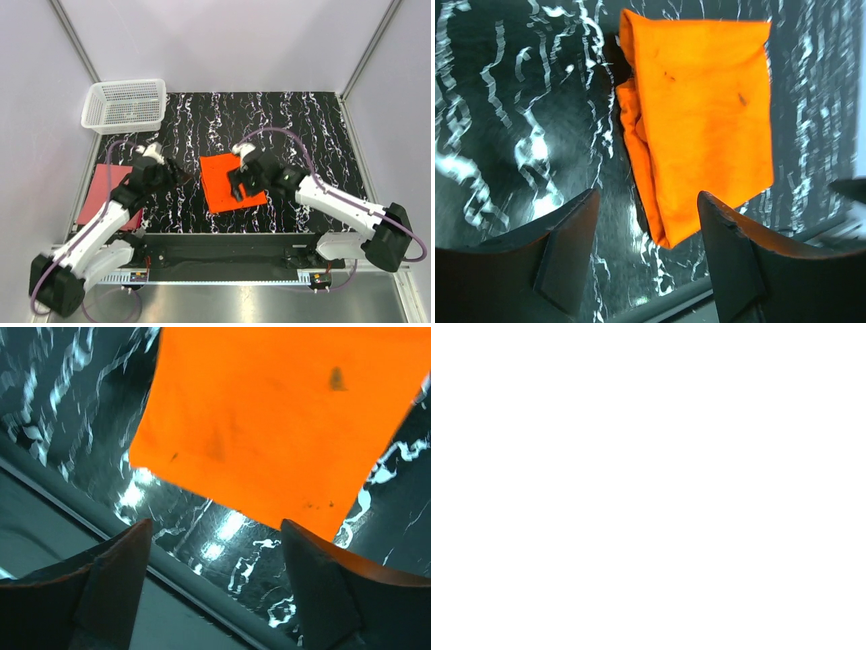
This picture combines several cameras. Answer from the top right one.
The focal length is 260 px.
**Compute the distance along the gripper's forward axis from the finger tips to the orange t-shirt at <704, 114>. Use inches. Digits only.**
5.9

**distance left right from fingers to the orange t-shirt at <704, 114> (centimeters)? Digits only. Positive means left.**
-6.0

